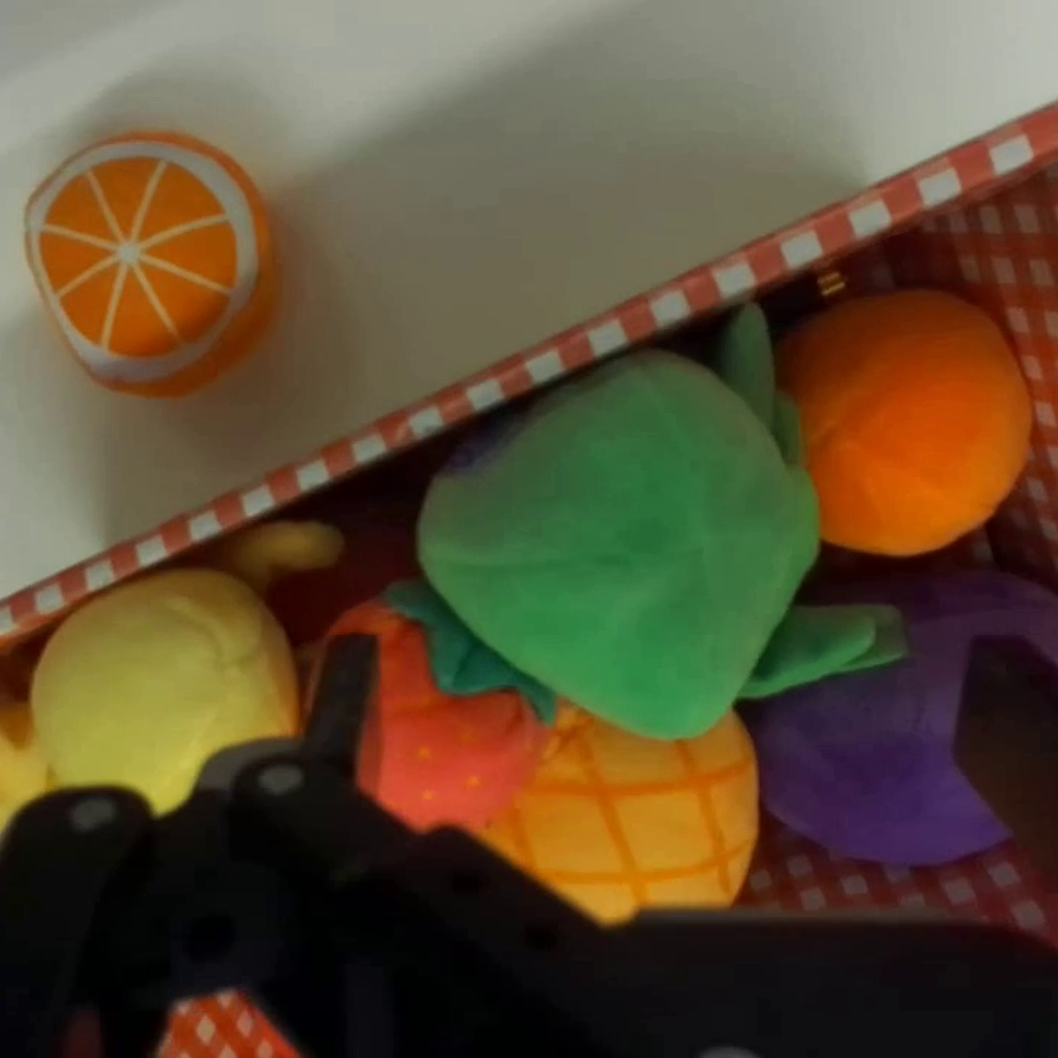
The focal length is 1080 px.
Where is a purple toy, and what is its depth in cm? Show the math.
Location: (867, 788)
Endpoints: (917, 576), (957, 857)
Span in the image = sqrt((957 - 917)**2 + (857 - 576)**2) = 284 px
Physical span ~ 6.2 cm
Depth = focal length * physical span / span in the image = 1080 * 6.2 / 284 = 23.6 cm
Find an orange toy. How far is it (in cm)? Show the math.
Location: (149, 229)
Endpoints: (90, 146), (223, 370)
Span in the image = sqrt((223 - 90)**2 + (370 - 146)**2) = 261 px
Physical span ~ 5.3 cm
Depth = focal length * physical span / span in the image = 1080 * 5.3 / 261 = 21.9 cm
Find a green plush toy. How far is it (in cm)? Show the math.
Location: (619, 519)
Endpoints: (567, 385), (717, 719)
Span in the image = sqrt((717 - 567)**2 + (719 - 385)**2) = 366 px
Physical span ~ 6.2 cm
Depth = focal length * physical span / span in the image = 1080 * 6.2 / 366 = 18.3 cm
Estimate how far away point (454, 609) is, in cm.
18.9
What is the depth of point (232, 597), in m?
0.19
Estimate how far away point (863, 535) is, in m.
0.22
